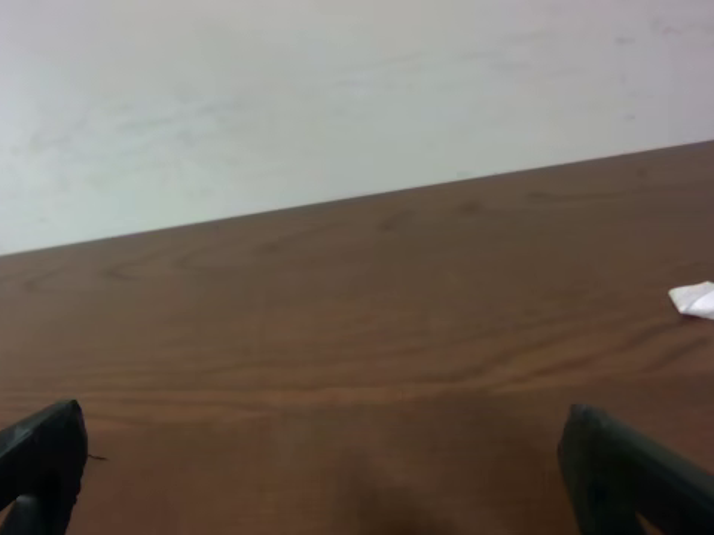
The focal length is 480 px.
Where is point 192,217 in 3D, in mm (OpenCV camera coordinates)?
(-220, -67, 630)

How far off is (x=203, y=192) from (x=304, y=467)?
0.42 metres

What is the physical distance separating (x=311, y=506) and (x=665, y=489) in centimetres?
22.8

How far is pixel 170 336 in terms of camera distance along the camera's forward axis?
0.42 metres

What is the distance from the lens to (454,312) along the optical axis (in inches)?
15.32

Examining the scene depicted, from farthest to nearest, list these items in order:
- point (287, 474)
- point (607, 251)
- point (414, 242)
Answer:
point (414, 242) → point (607, 251) → point (287, 474)

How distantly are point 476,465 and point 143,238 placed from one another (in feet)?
1.69

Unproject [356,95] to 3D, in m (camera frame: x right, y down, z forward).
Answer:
(-0.002, -0.195, 0.547)

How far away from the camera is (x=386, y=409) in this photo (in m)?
0.32

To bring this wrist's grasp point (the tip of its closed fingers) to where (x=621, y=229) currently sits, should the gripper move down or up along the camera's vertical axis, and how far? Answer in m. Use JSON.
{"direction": "up", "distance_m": 0.069}

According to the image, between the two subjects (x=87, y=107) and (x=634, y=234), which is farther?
(x=87, y=107)

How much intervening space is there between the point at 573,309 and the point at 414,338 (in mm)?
119

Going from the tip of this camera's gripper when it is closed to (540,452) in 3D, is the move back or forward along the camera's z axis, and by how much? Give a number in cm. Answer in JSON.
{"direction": "forward", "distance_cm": 17.8}

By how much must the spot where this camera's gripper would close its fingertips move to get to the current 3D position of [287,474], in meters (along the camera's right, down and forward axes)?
(-0.034, 0.089, 0.189)

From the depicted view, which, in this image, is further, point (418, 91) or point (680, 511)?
point (418, 91)

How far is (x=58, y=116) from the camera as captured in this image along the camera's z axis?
1.844 ft

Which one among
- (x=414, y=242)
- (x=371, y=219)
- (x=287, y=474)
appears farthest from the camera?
(x=371, y=219)

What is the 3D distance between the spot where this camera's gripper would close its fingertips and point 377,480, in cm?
19.8

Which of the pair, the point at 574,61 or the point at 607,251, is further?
the point at 574,61

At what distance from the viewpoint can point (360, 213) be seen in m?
0.57

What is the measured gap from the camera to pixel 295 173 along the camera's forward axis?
1.954 ft

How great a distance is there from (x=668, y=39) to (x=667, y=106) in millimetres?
70

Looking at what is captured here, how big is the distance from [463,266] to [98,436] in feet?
1.06

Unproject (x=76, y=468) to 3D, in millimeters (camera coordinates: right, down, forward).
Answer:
(-55, 39, 90)

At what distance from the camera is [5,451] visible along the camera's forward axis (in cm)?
6.9

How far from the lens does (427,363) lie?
1.135ft

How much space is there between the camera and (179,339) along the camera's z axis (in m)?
0.42
